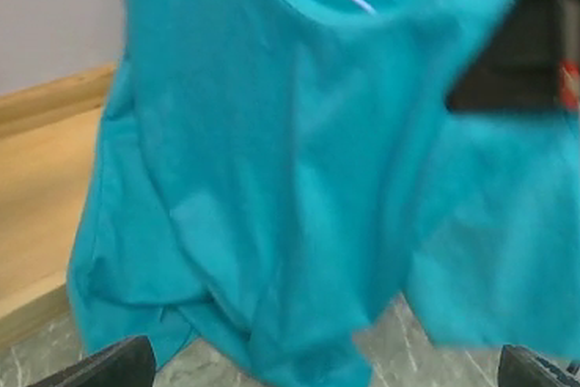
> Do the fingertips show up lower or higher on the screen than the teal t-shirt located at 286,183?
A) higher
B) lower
B)
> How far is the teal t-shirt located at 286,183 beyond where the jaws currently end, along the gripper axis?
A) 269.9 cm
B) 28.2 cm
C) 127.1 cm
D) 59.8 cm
B)
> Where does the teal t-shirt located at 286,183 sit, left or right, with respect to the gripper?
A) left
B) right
A)
